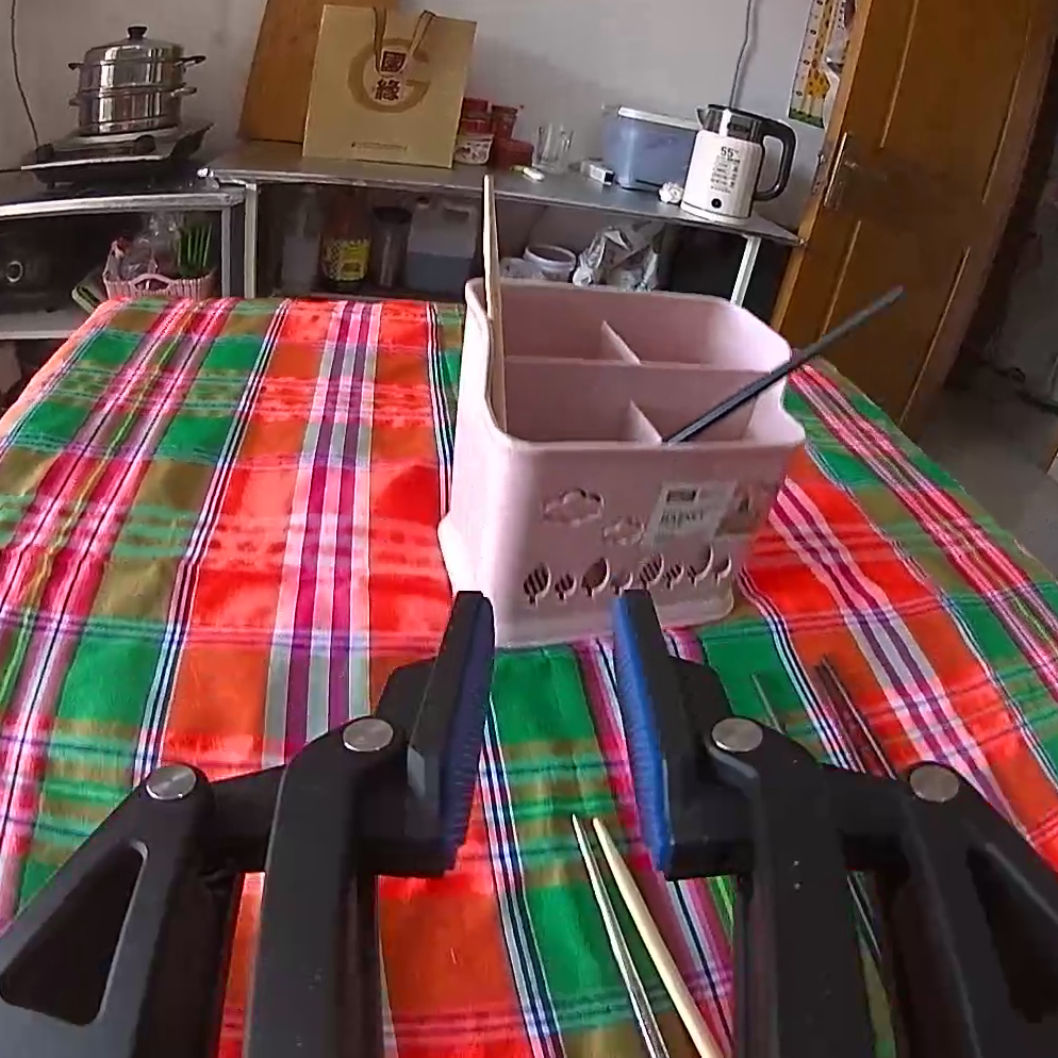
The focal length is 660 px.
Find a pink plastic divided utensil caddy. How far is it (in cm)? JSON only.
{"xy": [568, 510], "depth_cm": 26.0}
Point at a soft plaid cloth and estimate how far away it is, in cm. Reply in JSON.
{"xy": [184, 558], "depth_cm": 28.1}
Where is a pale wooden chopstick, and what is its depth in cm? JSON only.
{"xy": [616, 865], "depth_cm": 20.3}
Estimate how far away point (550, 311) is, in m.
0.31
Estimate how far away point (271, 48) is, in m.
1.17
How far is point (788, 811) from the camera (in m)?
0.06
